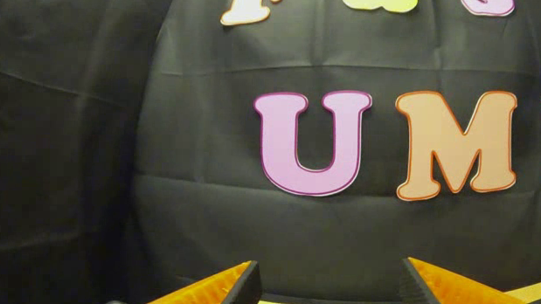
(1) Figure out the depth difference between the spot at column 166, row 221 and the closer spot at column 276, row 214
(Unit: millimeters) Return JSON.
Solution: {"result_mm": 111}
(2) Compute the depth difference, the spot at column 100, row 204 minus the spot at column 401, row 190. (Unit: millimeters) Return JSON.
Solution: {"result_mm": 125}
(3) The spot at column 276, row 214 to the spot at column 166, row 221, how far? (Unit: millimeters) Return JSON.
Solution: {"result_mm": 349}
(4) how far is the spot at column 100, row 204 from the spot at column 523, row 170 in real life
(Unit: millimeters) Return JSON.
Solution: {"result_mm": 1136}
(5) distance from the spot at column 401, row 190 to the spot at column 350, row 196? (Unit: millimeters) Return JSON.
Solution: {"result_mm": 117}
